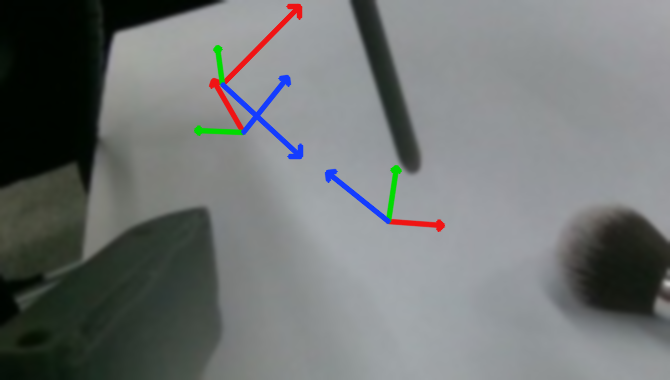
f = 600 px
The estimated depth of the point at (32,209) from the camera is 177.4 cm.
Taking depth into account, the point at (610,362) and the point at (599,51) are 19.2 cm apart.
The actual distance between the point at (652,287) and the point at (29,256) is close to 166.8 cm.
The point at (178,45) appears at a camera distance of 46.0 cm.
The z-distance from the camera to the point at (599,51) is 30.3 cm.
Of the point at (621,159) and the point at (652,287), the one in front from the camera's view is the point at (652,287).
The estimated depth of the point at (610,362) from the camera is 17.0 cm.
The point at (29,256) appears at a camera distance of 160.6 cm.
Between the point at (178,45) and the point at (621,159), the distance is 33.5 cm.
